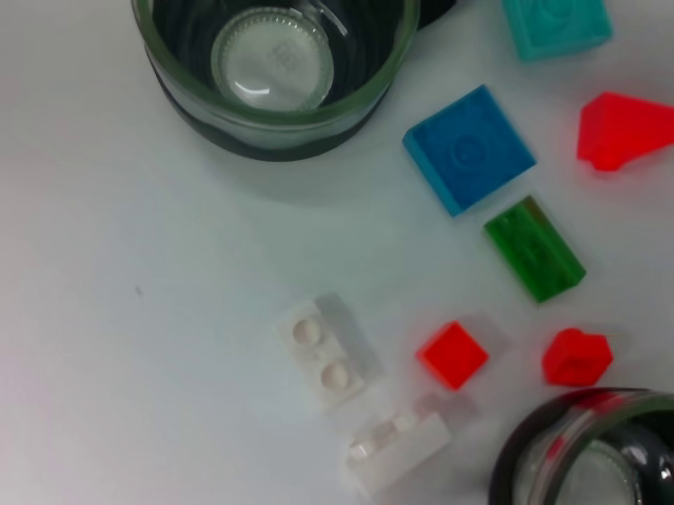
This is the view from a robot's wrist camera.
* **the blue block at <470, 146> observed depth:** 8 inches
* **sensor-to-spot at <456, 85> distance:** 9 inches
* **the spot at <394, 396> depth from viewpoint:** 8 inches
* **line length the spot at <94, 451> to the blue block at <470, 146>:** 6 inches
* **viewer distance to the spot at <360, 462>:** 8 inches
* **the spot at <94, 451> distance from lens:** 7 inches
